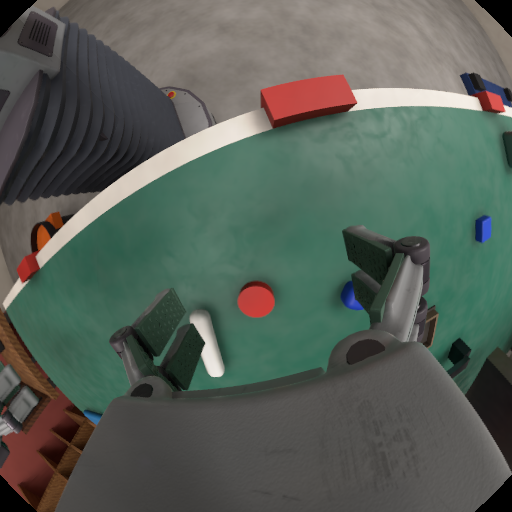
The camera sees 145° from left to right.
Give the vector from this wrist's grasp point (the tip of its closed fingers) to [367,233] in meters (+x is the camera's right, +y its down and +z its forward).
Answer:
(0.049, -0.036, -0.037)

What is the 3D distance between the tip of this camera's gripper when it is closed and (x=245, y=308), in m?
0.134

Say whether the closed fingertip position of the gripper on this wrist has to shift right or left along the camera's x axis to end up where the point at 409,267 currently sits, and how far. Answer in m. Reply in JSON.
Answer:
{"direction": "right", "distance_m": 0.047}

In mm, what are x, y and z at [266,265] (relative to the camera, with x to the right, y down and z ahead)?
(13, 12, 251)

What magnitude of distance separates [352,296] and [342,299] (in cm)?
1.9

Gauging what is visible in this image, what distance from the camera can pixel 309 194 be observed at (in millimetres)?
223

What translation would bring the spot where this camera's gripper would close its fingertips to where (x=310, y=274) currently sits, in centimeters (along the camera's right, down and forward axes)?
(6.4, -0.1, 12.7)

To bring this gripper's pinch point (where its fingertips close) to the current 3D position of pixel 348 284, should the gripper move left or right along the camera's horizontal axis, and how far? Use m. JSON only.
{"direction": "right", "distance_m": 0.113}

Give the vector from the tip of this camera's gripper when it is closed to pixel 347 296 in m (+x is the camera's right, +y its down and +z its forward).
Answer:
(0.108, 0.026, 0.107)

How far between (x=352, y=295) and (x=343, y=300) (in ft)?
0.056

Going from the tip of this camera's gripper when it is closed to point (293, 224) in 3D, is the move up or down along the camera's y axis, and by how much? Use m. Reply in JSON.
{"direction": "up", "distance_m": 0.062}

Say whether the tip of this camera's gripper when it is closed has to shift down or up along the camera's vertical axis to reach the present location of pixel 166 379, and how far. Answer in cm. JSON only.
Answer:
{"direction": "down", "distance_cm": 3.9}

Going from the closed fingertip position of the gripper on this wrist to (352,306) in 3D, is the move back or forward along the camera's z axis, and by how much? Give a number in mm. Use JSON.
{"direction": "forward", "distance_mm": 104}

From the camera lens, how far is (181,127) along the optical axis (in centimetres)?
73.4

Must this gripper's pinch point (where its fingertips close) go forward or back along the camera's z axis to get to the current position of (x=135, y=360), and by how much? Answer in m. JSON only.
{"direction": "back", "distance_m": 0.069}

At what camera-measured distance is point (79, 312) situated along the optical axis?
295 millimetres

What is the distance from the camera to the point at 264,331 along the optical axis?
28.3 centimetres

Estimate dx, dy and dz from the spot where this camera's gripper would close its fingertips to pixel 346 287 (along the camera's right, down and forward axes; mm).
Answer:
(110, 16, 115)

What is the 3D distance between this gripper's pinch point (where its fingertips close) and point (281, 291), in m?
0.139

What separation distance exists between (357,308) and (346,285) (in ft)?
0.111
